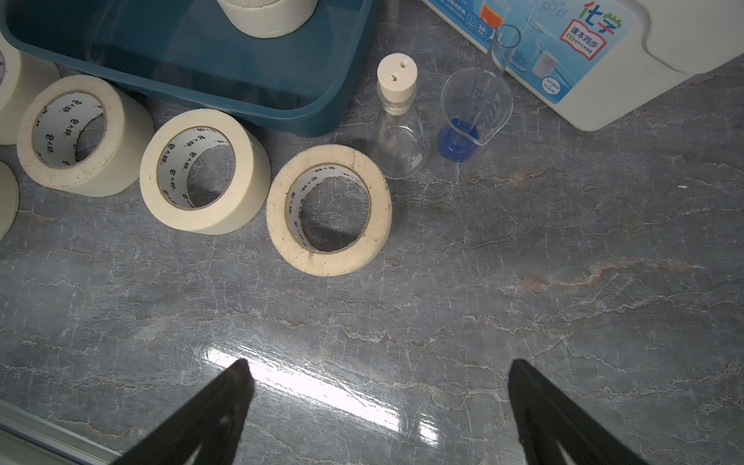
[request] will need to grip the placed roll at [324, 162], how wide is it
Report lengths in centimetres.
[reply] About 11.8 cm across.
